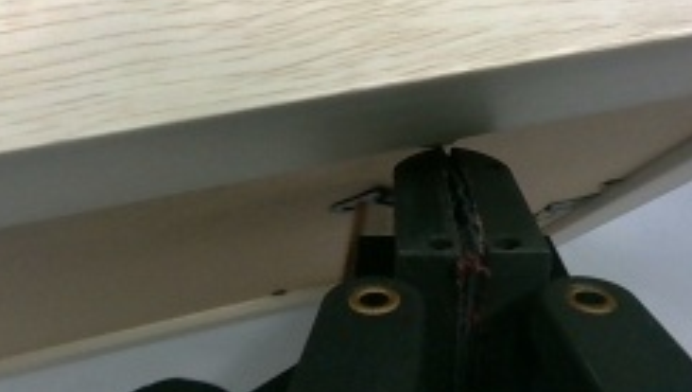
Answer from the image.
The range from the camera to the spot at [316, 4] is 0.08 m.
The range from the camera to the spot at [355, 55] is 0.08 m.
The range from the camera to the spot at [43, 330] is 0.21 m.
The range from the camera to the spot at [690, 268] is 0.26 m.
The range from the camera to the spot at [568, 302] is 0.07 m.
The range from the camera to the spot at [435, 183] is 0.09 m.
